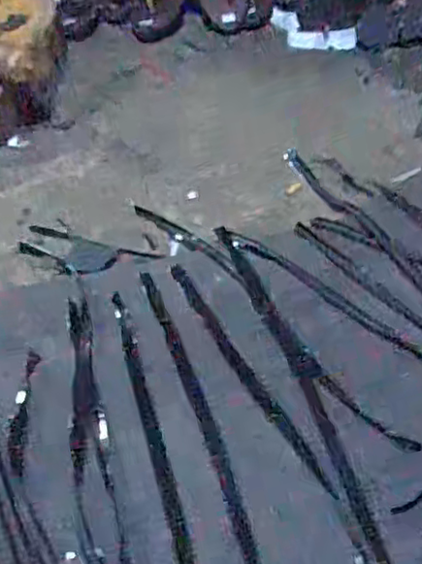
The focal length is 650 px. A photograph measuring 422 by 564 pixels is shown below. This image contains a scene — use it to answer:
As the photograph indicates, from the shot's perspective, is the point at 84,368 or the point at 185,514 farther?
the point at 84,368

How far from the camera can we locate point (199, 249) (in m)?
0.802

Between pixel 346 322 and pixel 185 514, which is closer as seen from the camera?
pixel 185 514

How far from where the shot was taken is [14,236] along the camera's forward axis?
856mm

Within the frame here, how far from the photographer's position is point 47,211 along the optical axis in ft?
2.929

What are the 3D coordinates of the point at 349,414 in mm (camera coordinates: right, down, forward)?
(134, 128, 619)

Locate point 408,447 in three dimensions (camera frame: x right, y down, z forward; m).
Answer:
(0.181, 0.151, 0.579)

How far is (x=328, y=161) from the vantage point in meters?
0.951

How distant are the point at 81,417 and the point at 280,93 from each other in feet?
2.269

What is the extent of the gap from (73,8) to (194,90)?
29.9cm

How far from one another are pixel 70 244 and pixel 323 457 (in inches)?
17.10

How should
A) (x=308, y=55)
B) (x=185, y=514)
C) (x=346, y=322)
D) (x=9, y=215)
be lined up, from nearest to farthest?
1. (x=185, y=514)
2. (x=346, y=322)
3. (x=9, y=215)
4. (x=308, y=55)

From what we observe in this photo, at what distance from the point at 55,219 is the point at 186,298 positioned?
0.822 ft

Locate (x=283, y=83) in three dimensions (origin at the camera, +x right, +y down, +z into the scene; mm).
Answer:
(122, -328, 1129)

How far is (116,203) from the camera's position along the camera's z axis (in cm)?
90.3

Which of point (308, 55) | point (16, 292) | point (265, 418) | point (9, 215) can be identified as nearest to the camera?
point (265, 418)

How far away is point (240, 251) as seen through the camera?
0.790m

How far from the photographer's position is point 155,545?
1.737 feet

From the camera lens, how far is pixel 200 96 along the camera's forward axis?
1130 millimetres

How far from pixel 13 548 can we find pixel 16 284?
0.345m

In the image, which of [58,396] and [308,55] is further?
[308,55]

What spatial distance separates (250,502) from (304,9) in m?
0.984

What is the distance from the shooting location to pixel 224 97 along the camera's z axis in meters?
1.117
